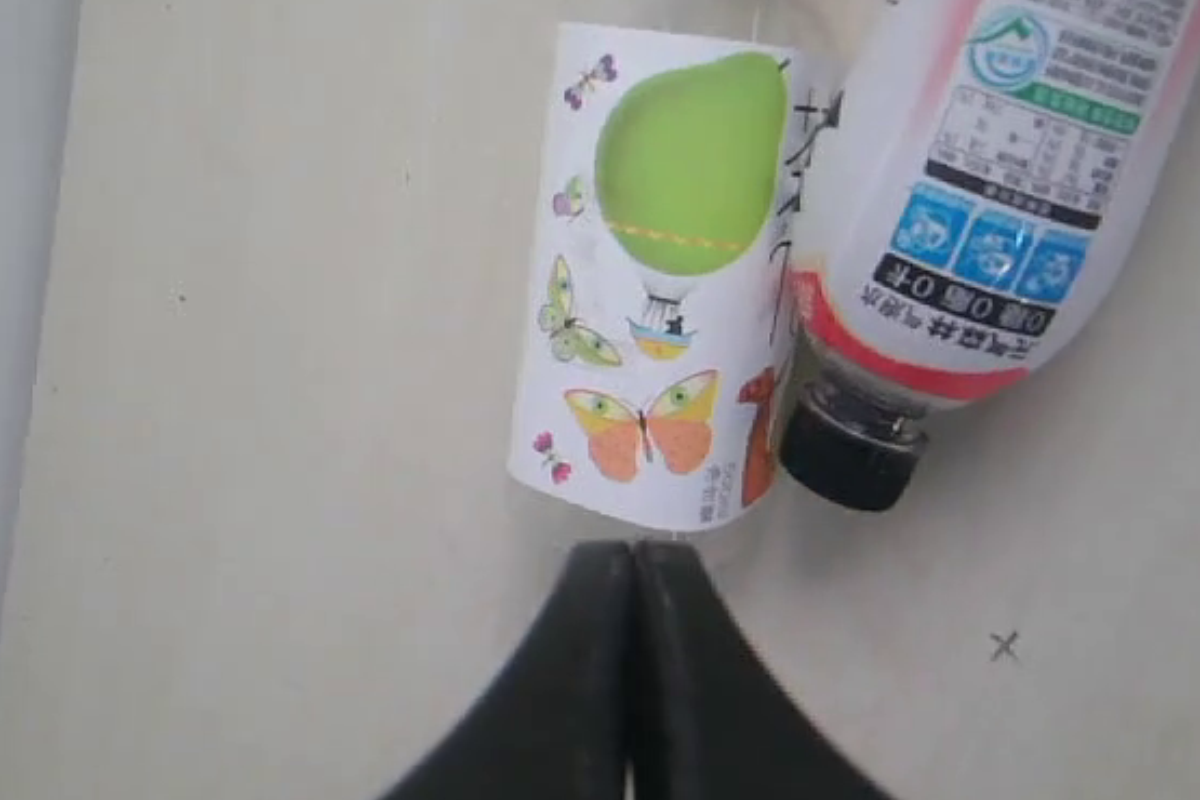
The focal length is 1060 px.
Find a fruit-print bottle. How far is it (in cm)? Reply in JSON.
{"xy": [669, 299], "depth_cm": 23.2}
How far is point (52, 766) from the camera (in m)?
0.49
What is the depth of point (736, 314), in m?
0.23
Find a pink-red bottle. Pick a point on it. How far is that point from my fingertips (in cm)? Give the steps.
Where the fingertips would meet: at (646, 619), depth ~ 12.0 cm
Pink-red bottle: at (1004, 150), depth ~ 19.2 cm
Ahead = object depth - fingertip depth = 19.2 - 12.0 = 7.2 cm
Right of the fingertips ~ 6.5 cm
Down from the fingertips ~ -6.5 cm
Straight-line distance = sqrt(ahead**2 + right**2 + down**2) = sqrt(7.2**2 + 6.5**2 + (-6.5)**2) = 11.7 cm
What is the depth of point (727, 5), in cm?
22.0
